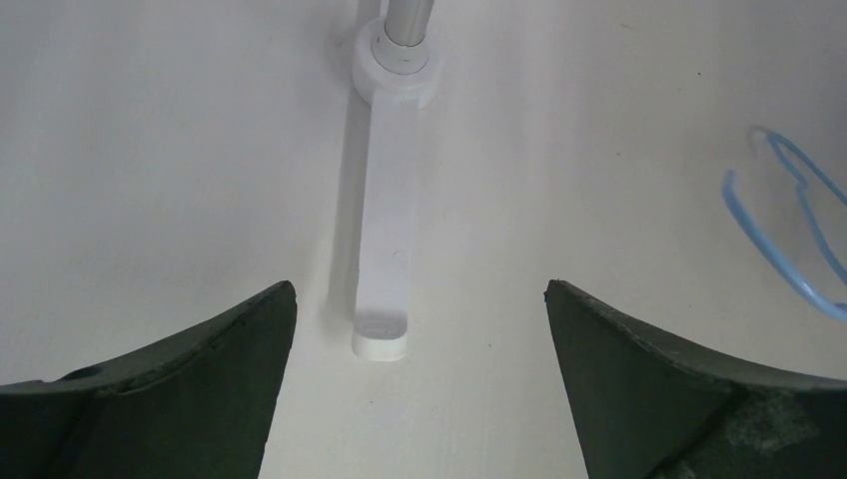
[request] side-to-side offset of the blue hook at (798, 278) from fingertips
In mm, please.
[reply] Right: 258 millimeters
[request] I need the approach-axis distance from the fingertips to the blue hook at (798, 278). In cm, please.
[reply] 8.3 centimeters
